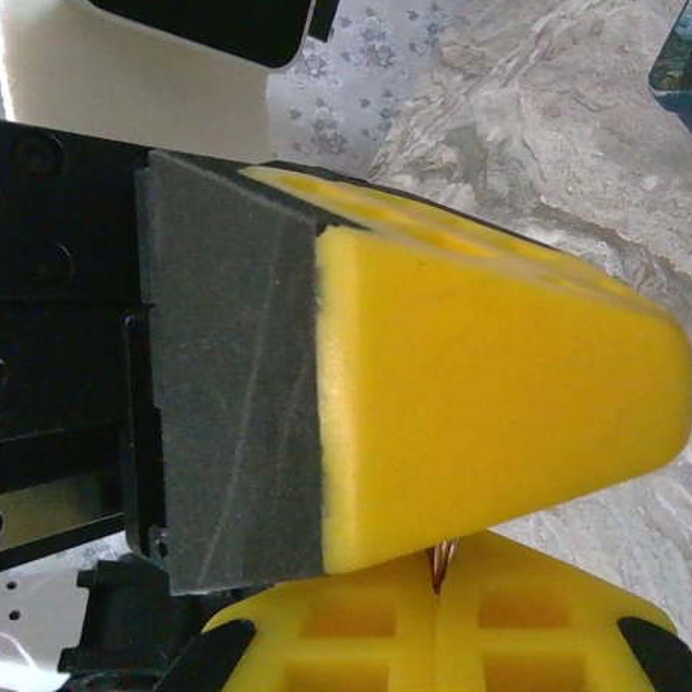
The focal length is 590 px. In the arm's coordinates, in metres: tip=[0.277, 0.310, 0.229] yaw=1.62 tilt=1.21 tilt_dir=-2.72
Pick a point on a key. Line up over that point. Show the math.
Key: at (436, 563)
Where the gripper would land: (435, 554)
Offset right in the image ≈ 0.012 m
Offset up in the image ≈ -0.006 m
Image right, in the arm's axes = (cos(yaw), sin(yaw)) = (cos(1.62), sin(1.62)) = (-0.049, 0.999)
Image up, in the arm's axes = (-sin(yaw), cos(yaw)) = (-0.999, -0.049)
Move = offset right * image right + offset up * image up = 0.012 * (-0.049, 0.999) + (-0.006) * (-0.999, -0.049) = (0.005, 0.012) m
New position = tip + move = (0.277, 0.310) + (0.005, 0.012) = (0.282, 0.322) m
Length of the move = sqrt(0.005^2 + 0.012^2) = 0.013 m
Lined up to begin with (within 0.02 m)? 0.013 < 0.02, so yes
